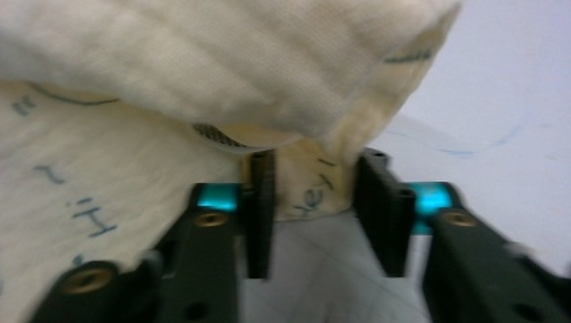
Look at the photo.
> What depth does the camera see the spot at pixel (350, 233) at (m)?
0.103
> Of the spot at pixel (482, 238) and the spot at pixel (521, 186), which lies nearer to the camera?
spot at pixel (482, 238)
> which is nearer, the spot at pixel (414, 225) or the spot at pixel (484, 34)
spot at pixel (414, 225)
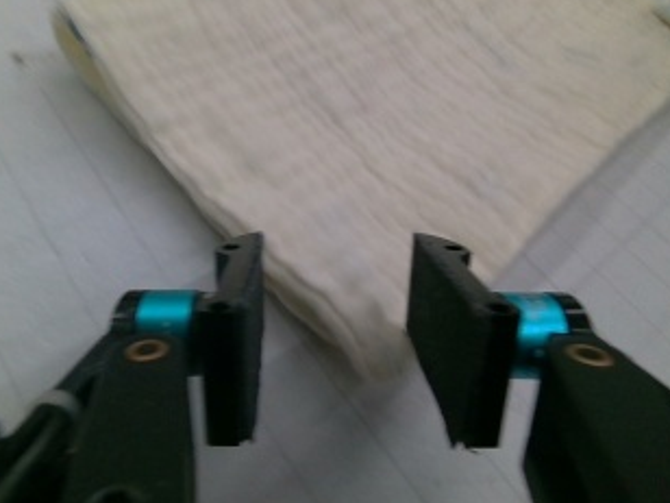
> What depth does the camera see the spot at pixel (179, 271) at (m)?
0.120
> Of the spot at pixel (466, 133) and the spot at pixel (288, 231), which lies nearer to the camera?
spot at pixel (288, 231)
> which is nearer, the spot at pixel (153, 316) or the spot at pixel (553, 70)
spot at pixel (153, 316)
